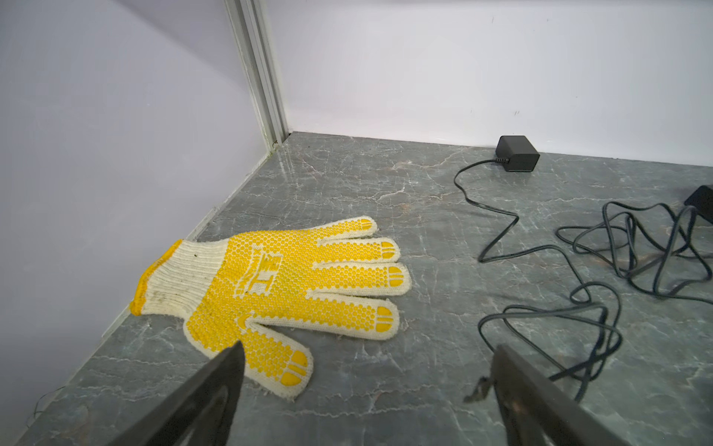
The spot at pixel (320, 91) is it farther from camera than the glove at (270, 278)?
Yep
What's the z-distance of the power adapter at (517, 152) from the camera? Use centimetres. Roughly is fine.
32 cm or so.
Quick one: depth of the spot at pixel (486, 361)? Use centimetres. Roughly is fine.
It's 18 cm away.
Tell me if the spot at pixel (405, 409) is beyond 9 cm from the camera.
Yep
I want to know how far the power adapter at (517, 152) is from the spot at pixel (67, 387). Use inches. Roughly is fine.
About 19 in.
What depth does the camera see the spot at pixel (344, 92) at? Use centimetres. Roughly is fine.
Maybe 41 cm.
